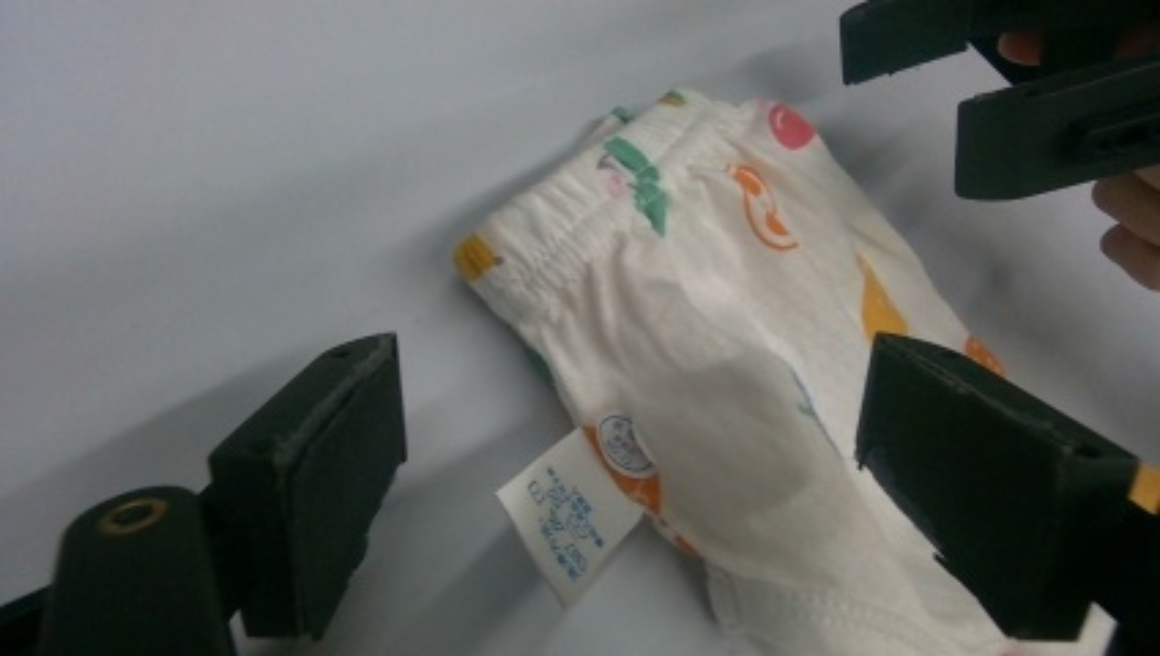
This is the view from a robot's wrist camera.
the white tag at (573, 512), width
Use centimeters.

2.1cm.

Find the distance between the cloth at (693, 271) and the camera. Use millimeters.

128mm.

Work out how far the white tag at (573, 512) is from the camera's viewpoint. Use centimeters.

11.1cm.

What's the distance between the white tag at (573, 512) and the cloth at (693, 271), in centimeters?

5.6cm.

